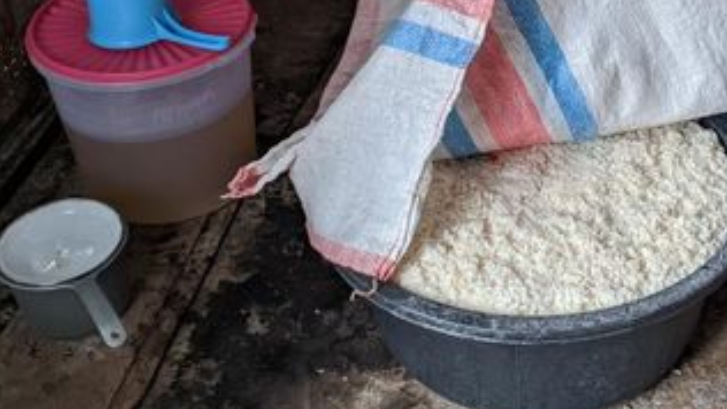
Please give distance of the rice pile at [574, 224] from the pink plastic lid at [148, 60]. Answer in feet. Use a full sentence.
From the rice pile at [574, 224] to the pink plastic lid at [148, 60] it is 1.9 feet.
Let me know the depth of the pink plastic lid at [148, 60]. Answer in feet. Use a full sentence.
From where the picture was taken, the pink plastic lid at [148, 60] is about 6.7 feet away.
Tell me the distance from the camera to the point at [394, 152]. Answer in feet. Use a full sentence.
The point at [394, 152] appears at a camera distance of 5.9 feet.
If I'm looking through this camera, how far away is the rice pile (feet)? Use a full sentence.
In this image, the depth of the rice pile is roughly 6.2 feet.
